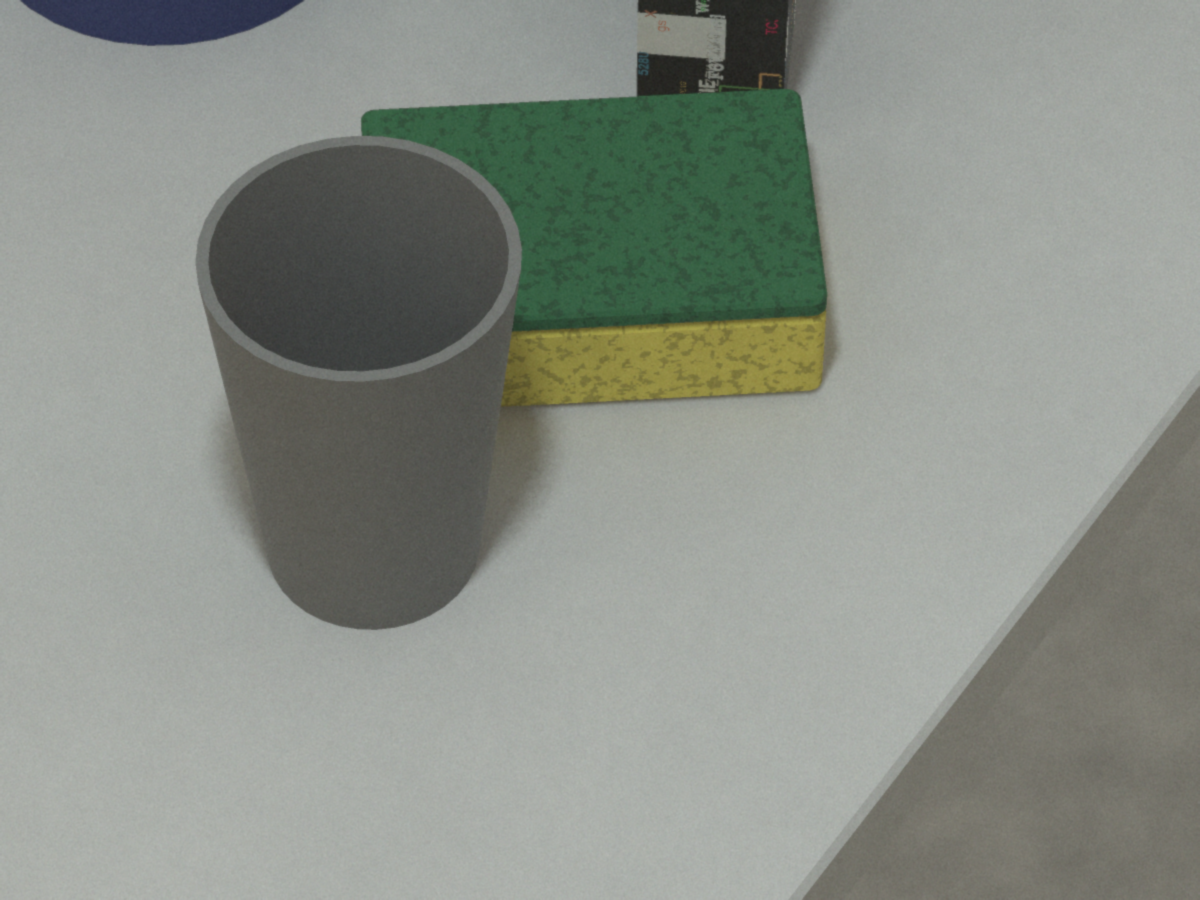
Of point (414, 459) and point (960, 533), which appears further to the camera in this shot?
point (960, 533)

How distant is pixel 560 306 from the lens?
1238mm

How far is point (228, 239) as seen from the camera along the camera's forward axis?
116.6 centimetres

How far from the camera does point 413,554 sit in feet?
3.918

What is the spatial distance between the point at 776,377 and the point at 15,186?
0.213 meters

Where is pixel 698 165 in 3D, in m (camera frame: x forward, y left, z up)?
(1.268, -0.025, 0.073)

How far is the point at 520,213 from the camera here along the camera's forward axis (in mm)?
1258

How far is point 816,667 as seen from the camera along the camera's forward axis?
1.213 meters

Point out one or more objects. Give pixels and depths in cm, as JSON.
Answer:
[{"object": "sponge", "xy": [648, 240], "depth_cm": 125.2}]

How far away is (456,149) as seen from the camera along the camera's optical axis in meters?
1.271

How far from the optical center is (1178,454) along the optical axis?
1286 mm

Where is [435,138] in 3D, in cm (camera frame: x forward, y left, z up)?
(127.4, 4.3, 8.0)

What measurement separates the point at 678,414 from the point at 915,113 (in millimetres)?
124

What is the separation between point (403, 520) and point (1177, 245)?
24.4 cm

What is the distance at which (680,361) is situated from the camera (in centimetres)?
125.3

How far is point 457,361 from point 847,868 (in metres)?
0.164

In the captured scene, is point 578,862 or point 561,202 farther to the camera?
point 561,202
